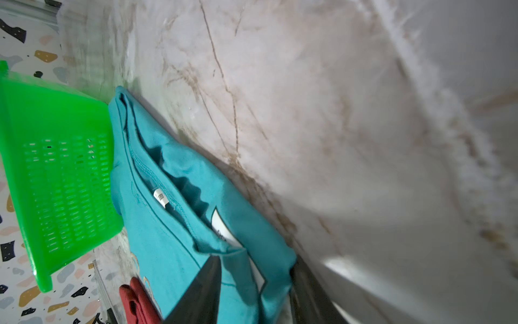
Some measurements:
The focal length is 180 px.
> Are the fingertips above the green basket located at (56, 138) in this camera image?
no
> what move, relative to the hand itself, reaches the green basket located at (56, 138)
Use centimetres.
left: 22, up: 2, forward: 12
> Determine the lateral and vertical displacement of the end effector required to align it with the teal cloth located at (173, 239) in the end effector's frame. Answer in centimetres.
left: 7, down: 3
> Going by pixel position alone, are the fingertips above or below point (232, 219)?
below
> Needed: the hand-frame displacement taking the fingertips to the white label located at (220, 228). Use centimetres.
left: 2, up: 1, forward: 1
